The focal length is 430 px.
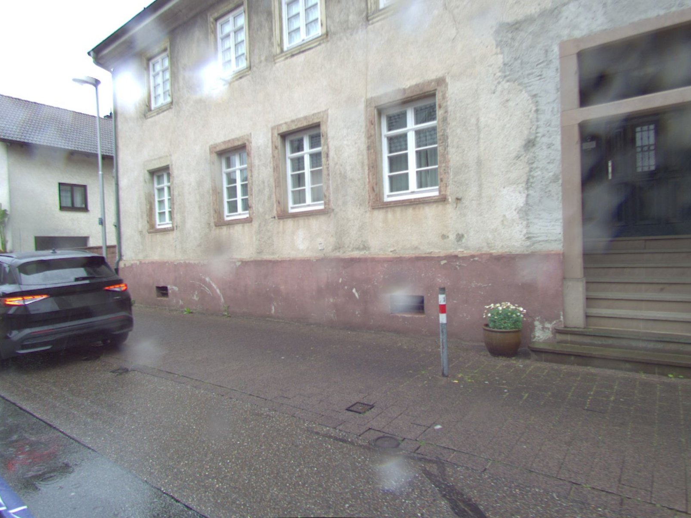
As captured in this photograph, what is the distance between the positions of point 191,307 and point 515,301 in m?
7.17

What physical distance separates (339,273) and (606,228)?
4107 mm

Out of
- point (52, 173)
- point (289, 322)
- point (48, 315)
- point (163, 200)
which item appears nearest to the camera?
point (48, 315)

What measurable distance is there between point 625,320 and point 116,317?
6384 millimetres

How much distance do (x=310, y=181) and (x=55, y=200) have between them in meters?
17.9

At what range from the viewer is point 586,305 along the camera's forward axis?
5193mm

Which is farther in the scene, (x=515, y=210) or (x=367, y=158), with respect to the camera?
(x=367, y=158)

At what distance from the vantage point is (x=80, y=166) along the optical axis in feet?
68.6

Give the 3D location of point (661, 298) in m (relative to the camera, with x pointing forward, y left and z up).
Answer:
(5.18, -3.65, -0.44)

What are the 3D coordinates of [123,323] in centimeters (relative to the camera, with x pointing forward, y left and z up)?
(580, 307, -87)

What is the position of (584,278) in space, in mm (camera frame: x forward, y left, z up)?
(5231, -2804, -219)

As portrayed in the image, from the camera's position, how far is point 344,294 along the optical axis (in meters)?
7.21

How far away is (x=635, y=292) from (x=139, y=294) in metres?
6.47

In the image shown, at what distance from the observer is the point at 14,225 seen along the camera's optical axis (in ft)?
60.6

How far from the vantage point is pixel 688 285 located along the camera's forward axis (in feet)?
17.3

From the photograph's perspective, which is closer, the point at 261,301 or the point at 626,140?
the point at 626,140

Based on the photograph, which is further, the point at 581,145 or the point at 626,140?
the point at 626,140

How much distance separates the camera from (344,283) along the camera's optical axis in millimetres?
7196

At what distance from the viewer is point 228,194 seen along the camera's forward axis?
943 centimetres

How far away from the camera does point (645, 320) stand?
16.6 ft

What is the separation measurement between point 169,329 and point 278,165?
12.3 feet

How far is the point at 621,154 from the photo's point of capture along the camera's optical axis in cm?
652

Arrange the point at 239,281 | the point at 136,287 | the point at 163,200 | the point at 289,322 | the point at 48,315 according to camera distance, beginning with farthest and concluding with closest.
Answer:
1. the point at 163,200
2. the point at 239,281
3. the point at 289,322
4. the point at 136,287
5. the point at 48,315
